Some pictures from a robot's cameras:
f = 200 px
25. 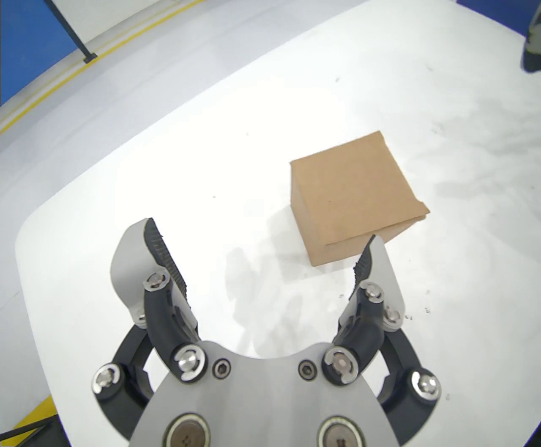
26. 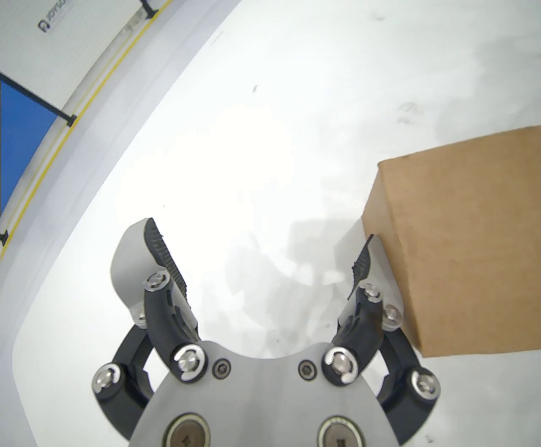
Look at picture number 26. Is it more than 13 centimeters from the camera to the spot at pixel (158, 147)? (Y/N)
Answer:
Y
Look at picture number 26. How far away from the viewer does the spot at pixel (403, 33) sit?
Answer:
Roughly 19.1 centimeters.
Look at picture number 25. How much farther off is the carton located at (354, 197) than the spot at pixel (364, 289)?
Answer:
The gap is 6.9 centimeters.
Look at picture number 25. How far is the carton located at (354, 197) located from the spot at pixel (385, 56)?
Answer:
~35.4 centimeters
